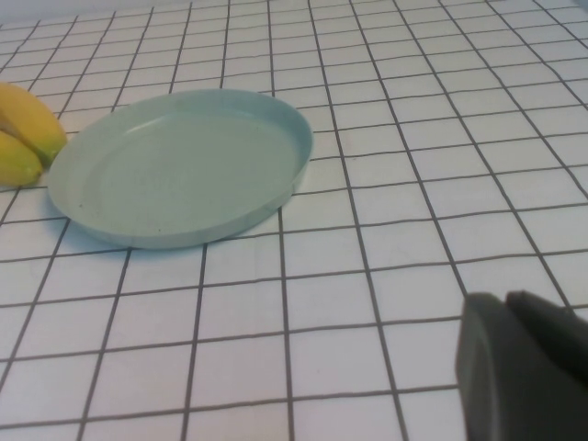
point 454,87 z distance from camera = 52 centimetres
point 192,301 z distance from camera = 33 centimetres
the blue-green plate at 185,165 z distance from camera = 44 centimetres
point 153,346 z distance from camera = 31 centimetres
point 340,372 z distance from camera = 28 centimetres
